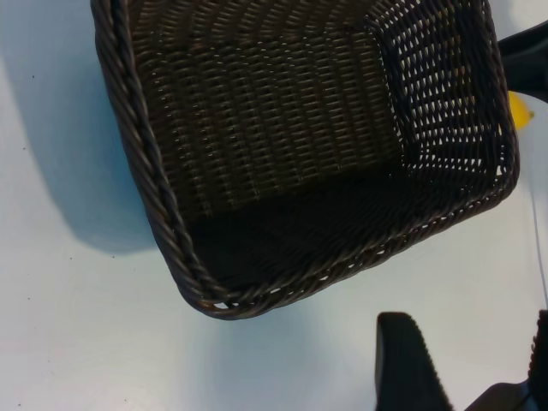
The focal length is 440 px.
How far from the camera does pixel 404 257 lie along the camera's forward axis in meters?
0.448

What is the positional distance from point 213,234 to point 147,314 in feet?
0.232

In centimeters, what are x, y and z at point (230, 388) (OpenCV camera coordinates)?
(-3.7, 14.7, 33.9)

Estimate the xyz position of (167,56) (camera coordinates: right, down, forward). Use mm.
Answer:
(-77, -95, 306)

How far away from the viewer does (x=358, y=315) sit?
1.355ft

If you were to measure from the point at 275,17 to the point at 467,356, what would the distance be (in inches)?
16.11

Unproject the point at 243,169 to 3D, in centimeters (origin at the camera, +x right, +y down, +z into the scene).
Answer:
(-2.7, -1.9, 33.6)

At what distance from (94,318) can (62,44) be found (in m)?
0.176

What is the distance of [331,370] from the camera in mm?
393

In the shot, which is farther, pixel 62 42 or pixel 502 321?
pixel 502 321

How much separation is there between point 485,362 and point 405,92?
327 mm

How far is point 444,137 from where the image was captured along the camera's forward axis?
37.9 cm

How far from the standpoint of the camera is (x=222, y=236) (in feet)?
1.012

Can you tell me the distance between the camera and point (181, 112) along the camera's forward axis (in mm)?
310

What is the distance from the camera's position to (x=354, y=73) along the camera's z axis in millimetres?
399

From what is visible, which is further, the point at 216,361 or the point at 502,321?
the point at 502,321

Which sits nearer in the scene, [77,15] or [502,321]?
[77,15]

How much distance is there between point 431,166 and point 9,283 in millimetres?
326

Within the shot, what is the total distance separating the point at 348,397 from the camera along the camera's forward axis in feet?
1.321

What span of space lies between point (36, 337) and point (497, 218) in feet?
1.603

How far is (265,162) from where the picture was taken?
34.7 cm
